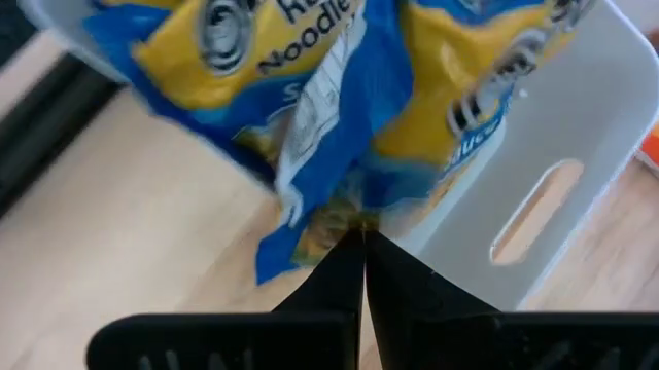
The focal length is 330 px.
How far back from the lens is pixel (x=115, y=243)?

18 centimeters

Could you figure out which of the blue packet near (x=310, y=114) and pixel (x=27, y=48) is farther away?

Pixel (x=27, y=48)

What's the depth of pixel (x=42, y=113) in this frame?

16 centimeters

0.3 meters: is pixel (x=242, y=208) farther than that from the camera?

No

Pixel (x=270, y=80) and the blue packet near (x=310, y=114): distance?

4 centimeters

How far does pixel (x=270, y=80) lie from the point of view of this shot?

11 centimeters

